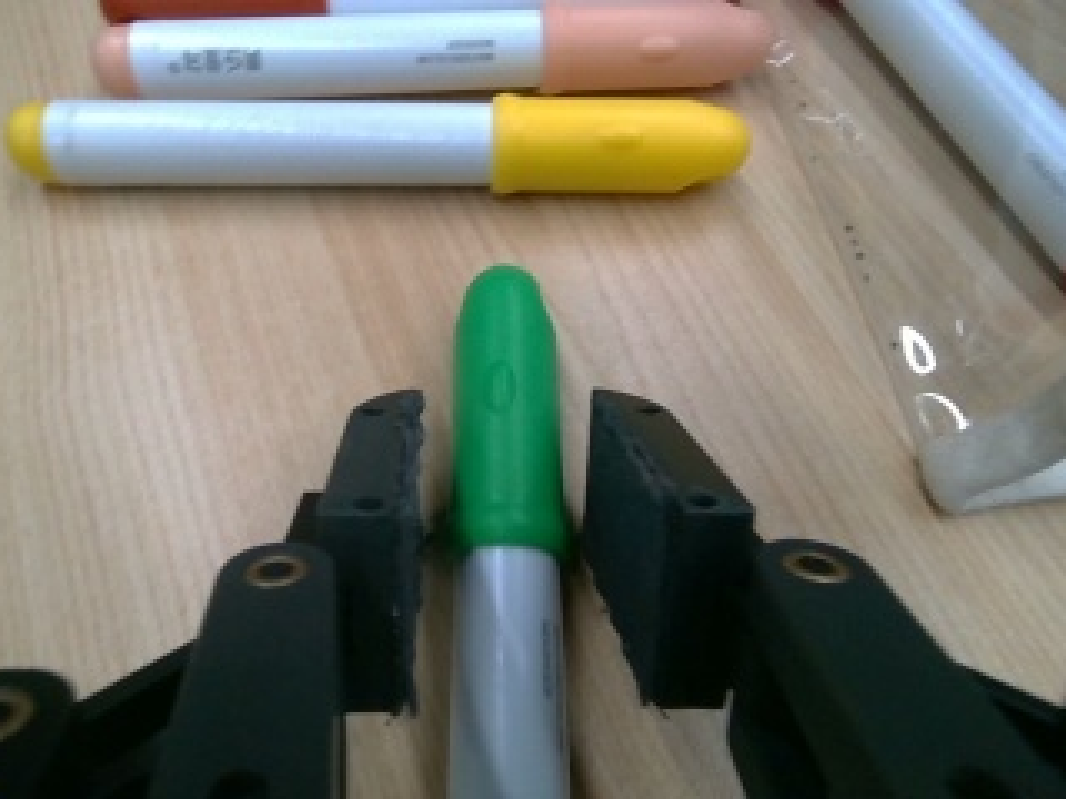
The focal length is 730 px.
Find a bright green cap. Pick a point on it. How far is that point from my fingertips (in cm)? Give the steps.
Where the fingertips would meet: pixel (502, 442), depth ≈ 11.2 cm
Bright green cap: pixel (508, 511), depth ≈ 8.5 cm
Forward = object depth - fingertip depth = 8.5 - 11.2 = -2.7 cm
Right of the fingertips ≈ -0.2 cm
Down from the fingertips ≈ 0.6 cm
Straight-line distance = sqrt(forward^2 + right^2 + down^2) = sqrt((-2.7)^2 + (-0.2)^2 + 0.6^2) = 2.8 cm
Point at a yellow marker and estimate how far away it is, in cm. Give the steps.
Location: (594, 144)
Opposite edges: (8, 143), (747, 143)
Size in pixels = 747 - 8 = 739 px
True size ≈ 13.5 cm
Depth = focal length * true size / size in pixels = 730 * 13.5 / 739 = 13.3 cm
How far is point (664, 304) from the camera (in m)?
0.13
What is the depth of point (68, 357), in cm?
12.4
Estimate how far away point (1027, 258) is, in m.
0.14
